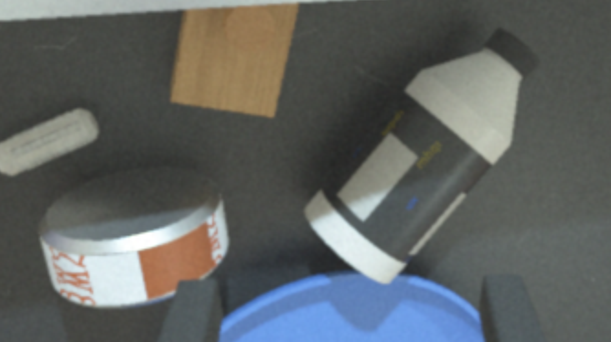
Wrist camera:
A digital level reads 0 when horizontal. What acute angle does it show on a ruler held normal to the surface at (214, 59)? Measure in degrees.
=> 90 degrees
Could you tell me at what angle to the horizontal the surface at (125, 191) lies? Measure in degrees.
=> 90 degrees
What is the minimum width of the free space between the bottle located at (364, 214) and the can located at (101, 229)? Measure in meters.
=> 0.04 m
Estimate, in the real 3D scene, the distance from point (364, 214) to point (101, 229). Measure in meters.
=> 0.13 m
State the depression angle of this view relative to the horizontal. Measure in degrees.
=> 64 degrees
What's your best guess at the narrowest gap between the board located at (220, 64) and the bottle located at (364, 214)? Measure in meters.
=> 0.05 m
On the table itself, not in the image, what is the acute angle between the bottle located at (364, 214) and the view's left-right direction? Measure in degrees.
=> 50 degrees
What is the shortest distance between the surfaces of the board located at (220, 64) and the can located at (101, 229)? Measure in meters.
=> 0.03 m
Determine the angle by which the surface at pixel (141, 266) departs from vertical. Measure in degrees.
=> 86 degrees
